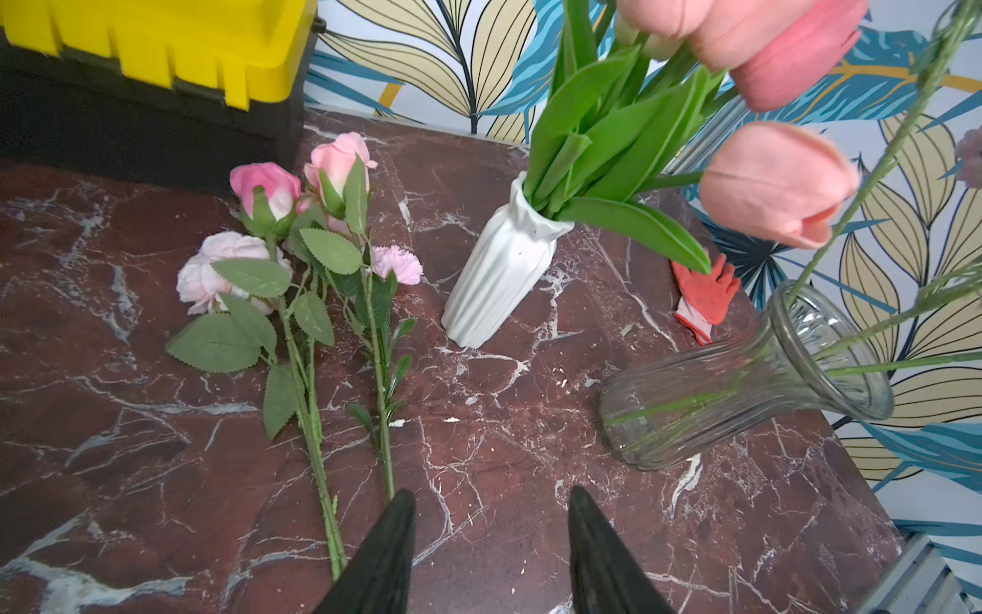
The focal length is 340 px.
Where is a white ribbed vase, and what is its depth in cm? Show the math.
Location: (513, 252)
Edges: (474, 247), (533, 286)
Size in the image = sqrt((533 - 474)**2 + (286 - 247)**2) = 71 px
Actual size ~ 5.7 cm
Distance from the camera = focal length * actual size / size in the image = 340 * 5.7 / 71 = 27.3 cm
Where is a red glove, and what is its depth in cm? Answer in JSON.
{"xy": [711, 290], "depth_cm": 60.6}
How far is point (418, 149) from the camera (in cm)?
49.8
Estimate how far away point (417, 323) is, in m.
0.36
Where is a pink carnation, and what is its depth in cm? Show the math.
Location: (394, 259)
Edges: (373, 257), (422, 271)
Size in the image = sqrt((422 - 373)**2 + (271 - 257)**2) = 51 px
Actual size ~ 5.0 cm
Distance from the camera = focal length * actual size / size in the image = 340 * 5.0 / 51 = 33.3 cm
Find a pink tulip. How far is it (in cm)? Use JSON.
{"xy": [779, 180], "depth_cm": 11.3}
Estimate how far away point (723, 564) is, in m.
0.37
